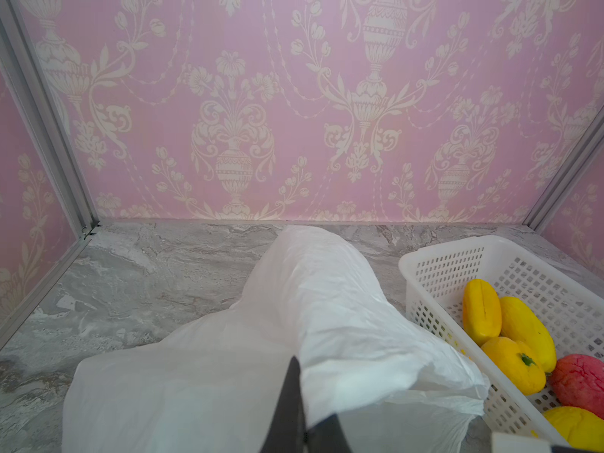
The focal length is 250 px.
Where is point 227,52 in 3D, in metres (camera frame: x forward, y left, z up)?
(0.454, 0.133, 0.292)

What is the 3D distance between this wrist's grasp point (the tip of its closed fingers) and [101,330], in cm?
40.6

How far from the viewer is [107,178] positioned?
0.550 metres

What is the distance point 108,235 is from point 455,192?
832 millimetres

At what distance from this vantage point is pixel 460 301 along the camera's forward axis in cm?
47.4

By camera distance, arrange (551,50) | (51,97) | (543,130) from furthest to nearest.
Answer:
(543,130), (551,50), (51,97)

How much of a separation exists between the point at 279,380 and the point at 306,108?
49.7 cm

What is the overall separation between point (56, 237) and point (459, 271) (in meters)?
0.785

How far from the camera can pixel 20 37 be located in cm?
39.3

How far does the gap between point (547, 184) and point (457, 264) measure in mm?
513

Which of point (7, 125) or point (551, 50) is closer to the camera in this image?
point (7, 125)

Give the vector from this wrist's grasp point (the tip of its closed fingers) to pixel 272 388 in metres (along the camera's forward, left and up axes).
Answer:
(0.026, 0.015, -0.021)

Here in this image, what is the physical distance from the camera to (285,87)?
49.4cm

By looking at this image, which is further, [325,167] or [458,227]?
[458,227]

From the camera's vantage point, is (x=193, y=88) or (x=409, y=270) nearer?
(x=409, y=270)

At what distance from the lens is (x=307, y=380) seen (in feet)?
0.257

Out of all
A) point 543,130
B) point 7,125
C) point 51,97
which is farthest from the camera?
point 543,130

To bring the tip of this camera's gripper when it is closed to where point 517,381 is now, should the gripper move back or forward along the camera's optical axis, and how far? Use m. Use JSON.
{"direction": "forward", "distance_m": 0.222}

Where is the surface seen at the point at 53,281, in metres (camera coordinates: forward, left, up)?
(0.424, 0.405, -0.084)

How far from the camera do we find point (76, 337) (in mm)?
358

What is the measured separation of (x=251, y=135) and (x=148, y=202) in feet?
0.919

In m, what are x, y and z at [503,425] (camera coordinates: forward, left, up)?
(0.280, -0.224, -0.206)

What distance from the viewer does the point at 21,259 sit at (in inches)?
17.37

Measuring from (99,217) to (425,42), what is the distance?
0.777 meters

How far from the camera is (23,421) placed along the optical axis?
282 millimetres

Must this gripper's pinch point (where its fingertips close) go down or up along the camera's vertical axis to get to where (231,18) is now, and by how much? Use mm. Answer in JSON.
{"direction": "up", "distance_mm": 380}

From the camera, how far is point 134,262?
476 mm
